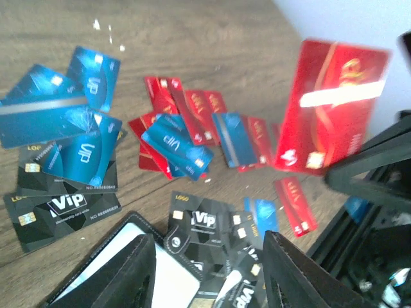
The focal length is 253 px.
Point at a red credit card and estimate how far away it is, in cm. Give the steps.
Location: (331, 106)
Endpoints: (316, 175), (347, 44)
Apparent size = √((347 − 316)² + (175 − 44)²) = 135 px
True size ≈ 8.2 cm
Distance from the camera = focal length × true size ÷ apparent size = 253 × 8.2 ÷ 135 = 15.4 cm
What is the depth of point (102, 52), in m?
0.322
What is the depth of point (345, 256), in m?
0.380
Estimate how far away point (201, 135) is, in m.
0.341
